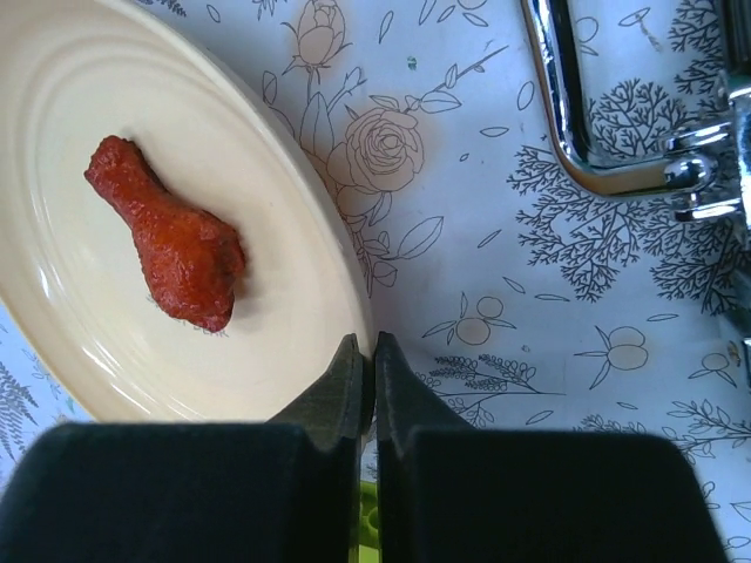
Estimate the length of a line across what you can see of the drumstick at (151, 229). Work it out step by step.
Real size ≈ 6.8 cm
Endpoints: (85, 172), (233, 299)
Size in the image = √((233 - 85)² + (299 - 172)²) = 195 px
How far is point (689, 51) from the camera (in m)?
0.107
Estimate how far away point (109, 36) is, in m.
0.134
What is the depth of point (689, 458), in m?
0.144
